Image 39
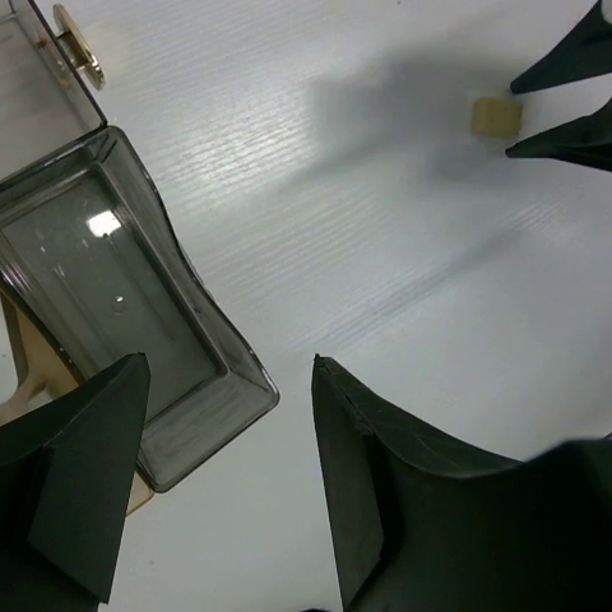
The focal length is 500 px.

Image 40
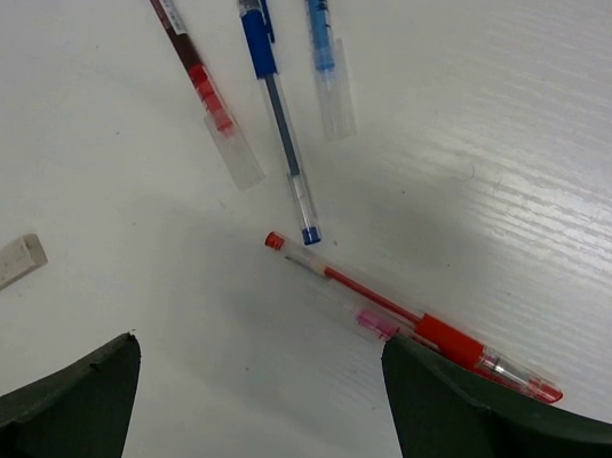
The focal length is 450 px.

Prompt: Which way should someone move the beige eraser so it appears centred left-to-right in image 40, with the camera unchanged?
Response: right

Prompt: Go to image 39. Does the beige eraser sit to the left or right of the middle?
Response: right

